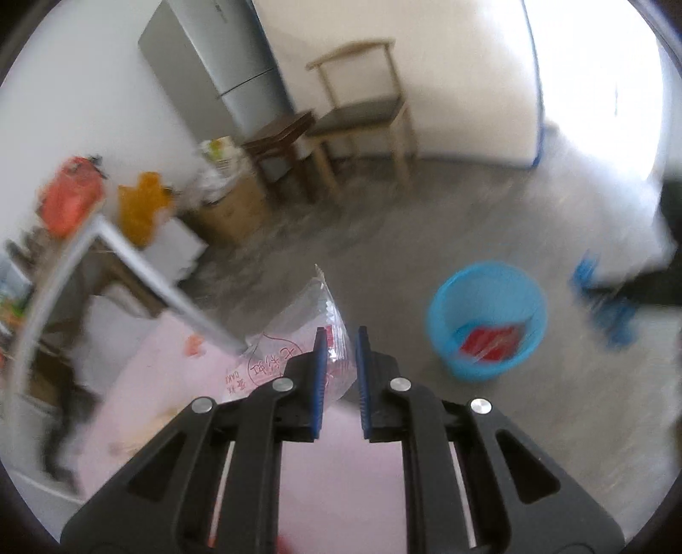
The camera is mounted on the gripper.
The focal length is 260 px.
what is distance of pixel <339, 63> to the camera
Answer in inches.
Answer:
Pixel <339, 63> sits about 42.0 in away.
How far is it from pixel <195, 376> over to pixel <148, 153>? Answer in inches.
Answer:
~73.7 in
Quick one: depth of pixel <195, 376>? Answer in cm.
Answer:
That's 28.7 cm.
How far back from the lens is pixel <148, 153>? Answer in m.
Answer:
Roughly 1.348 m from the viewpoint.
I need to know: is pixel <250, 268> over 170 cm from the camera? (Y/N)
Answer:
N
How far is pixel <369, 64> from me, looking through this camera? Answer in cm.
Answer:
Somewhere near 101.0 cm.
